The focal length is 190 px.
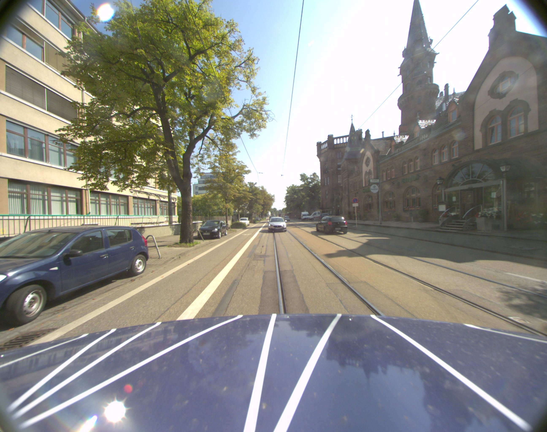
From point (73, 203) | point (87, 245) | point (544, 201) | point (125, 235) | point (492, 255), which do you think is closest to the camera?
point (87, 245)

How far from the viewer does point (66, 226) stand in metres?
16.6

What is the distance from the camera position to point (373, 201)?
2860 cm

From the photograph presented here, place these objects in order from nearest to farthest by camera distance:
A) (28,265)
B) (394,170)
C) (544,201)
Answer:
(28,265), (544,201), (394,170)

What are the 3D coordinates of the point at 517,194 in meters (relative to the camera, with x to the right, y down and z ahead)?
(14.70, -1.43, 11.60)

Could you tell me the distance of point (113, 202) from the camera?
21.8 meters

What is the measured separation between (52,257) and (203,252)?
6.04m

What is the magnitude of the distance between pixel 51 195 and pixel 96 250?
725 inches

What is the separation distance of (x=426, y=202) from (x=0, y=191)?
3346cm

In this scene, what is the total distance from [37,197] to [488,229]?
3109 centimetres

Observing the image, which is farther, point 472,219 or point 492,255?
point 472,219

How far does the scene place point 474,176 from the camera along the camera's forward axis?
13.4 meters

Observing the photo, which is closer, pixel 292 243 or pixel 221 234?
pixel 292 243

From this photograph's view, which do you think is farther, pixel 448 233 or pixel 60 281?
pixel 448 233

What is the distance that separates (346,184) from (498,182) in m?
28.0

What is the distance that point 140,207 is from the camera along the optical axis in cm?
2696

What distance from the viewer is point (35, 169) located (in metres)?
14.6

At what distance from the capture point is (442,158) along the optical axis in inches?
673

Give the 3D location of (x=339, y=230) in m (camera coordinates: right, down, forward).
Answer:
(5.18, 0.97, 15.39)

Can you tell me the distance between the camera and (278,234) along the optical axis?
1729 centimetres

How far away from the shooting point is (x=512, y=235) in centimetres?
971

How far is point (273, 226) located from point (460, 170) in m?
14.0

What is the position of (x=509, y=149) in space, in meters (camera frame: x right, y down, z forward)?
(14.40, -4.23, 11.78)
